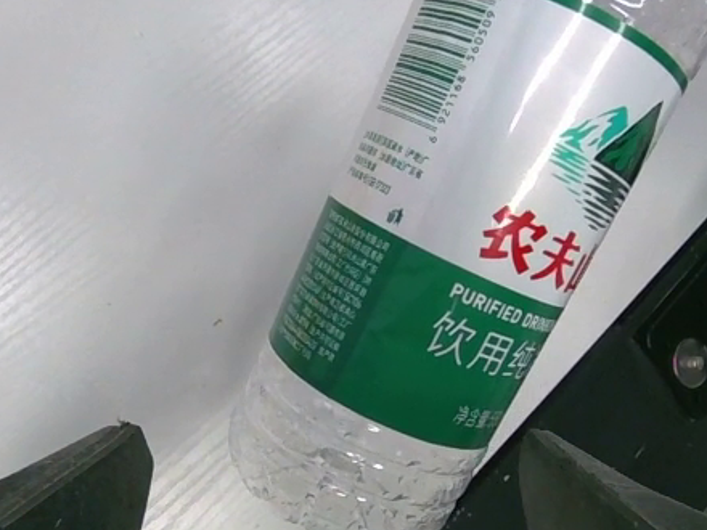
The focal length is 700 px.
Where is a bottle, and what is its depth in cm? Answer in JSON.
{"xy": [545, 57], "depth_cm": 13.3}
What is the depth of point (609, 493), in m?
0.102
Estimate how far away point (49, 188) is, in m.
0.278
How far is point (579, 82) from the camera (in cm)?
13.3
